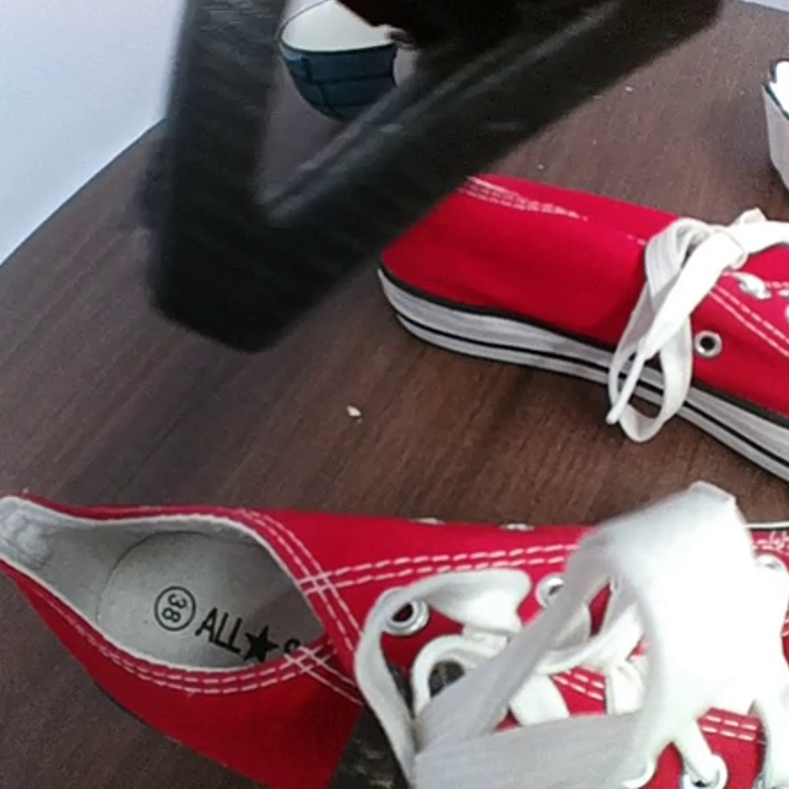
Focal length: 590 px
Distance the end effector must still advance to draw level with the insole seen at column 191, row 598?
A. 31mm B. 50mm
B
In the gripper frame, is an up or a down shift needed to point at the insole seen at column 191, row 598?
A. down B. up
A
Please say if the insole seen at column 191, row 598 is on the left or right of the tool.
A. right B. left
B
